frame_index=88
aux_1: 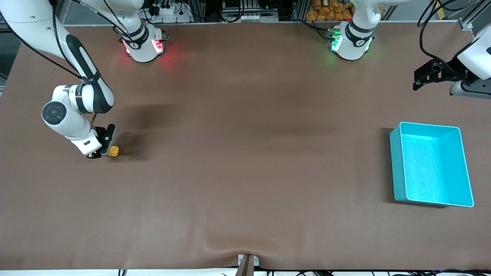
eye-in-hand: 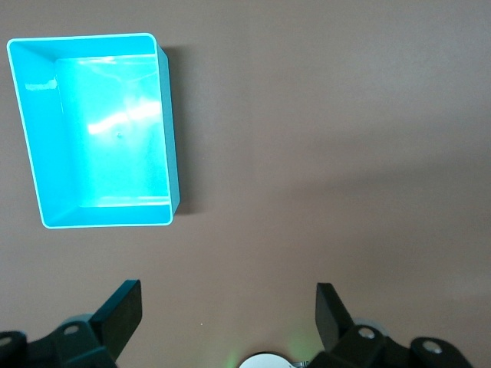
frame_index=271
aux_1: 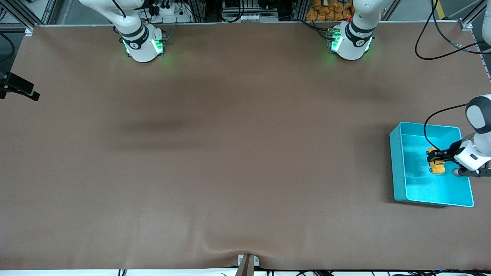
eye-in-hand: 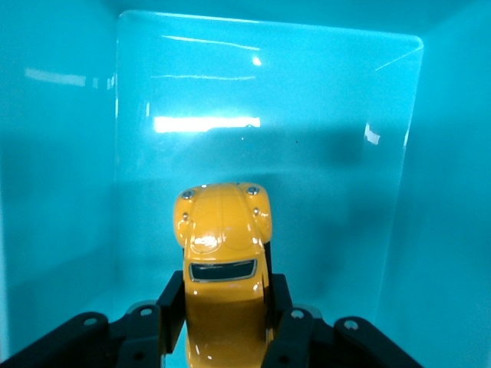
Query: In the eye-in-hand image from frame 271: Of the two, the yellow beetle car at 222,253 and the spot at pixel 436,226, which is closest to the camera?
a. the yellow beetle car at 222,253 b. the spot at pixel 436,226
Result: a
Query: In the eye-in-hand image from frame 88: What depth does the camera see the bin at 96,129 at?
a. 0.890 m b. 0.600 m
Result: b
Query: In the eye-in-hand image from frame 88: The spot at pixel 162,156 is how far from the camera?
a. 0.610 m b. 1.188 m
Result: a
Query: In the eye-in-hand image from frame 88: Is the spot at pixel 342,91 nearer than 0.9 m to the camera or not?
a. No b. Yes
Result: b
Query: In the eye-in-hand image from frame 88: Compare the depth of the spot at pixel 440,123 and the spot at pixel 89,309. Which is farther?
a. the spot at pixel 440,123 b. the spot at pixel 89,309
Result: b
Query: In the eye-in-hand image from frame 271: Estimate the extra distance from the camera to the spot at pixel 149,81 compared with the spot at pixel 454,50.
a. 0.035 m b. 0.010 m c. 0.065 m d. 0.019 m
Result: a
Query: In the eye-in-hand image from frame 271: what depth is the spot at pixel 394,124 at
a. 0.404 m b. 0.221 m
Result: b
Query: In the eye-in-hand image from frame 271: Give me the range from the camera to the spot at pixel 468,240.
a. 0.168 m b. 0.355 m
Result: a
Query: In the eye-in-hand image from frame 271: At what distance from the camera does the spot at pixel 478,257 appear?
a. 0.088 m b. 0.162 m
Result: b
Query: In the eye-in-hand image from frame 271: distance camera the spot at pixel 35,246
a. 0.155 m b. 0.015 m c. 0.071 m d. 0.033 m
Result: a
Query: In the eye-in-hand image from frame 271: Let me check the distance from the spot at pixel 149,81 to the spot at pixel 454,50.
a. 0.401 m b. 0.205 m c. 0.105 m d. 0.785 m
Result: b
